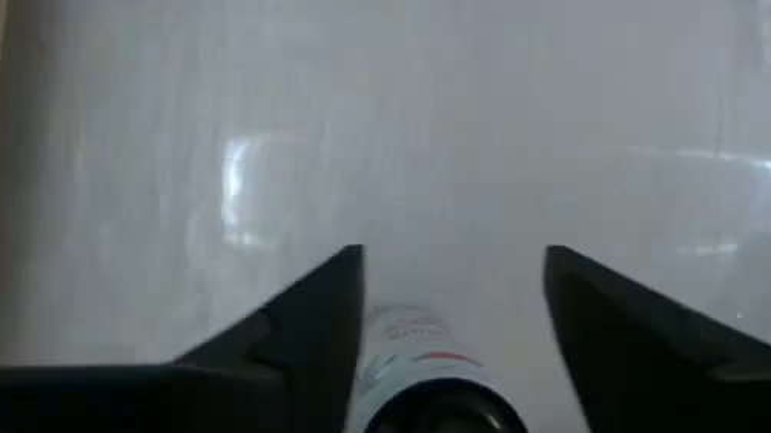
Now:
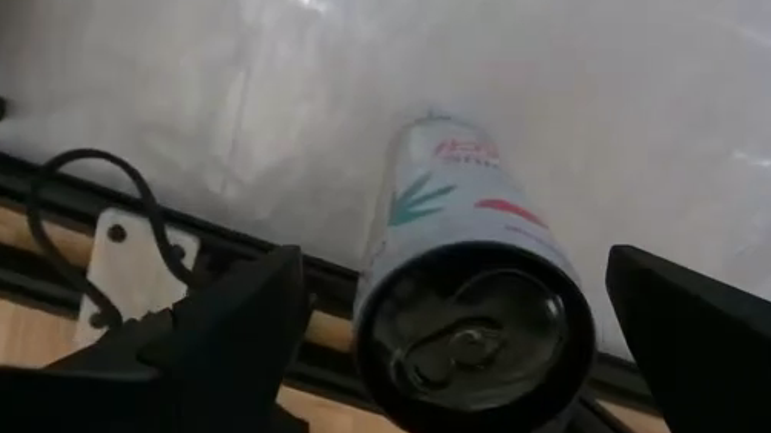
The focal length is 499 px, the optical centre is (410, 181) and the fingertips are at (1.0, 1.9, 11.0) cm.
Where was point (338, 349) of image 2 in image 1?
out of view
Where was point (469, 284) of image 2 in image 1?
[426, 416]
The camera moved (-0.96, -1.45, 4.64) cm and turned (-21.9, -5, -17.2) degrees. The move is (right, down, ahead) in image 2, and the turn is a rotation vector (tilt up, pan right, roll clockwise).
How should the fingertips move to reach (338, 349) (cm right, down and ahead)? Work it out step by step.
Same point in image 1: out of view, so can't triangulate
Depth: about 27.2 cm
Right of the camera = (x - centre x) * depth / focal length = (338 - 410) * 27.2 / 499 = -3.9 cm
Down from the camera = (y - centre y) * depth / focal length = (349 - 181) * 27.2 / 499 = 9.2 cm
From the fingertips = (right, down, depth) - fingertips = (-3.9, 9.2, 27.2) - (1.0, 1.9, 11.0) = (-4.9, 7.3, 16.2) cm
Between the fingers? no
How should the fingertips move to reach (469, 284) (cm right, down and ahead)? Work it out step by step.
Same point in image 1: (426, 416)
Lens distortion: small
With the camera's turn undone = (426, 416) rotated by (21.9, 5, 17.2) degrees = (429, 214)
Parallax in y = 214 - 284 = -70 px
Pixels from centre = 214 - 181 = 33 px
Depth = (focal length * move down - pixels from centre * move ahead) / parallax = (499 * (-1.45) - 33 * 4.64) / (-70) = (-723.55 - 153.12) / (-70) = -876.67 / (-70) = 12.5 cm
Right of the camera = (x - centre x) * depth / focal length = (469 - 410) * 12.5 / 499 = 1.5 cm
Down from the camera = (y - centre y) * depth / focal length = (284 - 181) * 12.5 / 499 = 2.6 cm
From the fingertips = (right, down, depth) - fingertips = (1.5, 2.6, 12.5) - (1.0, 1.9, 11.0) = (0.5, 0.7, 1.5) cm
Between the fingers? maybe
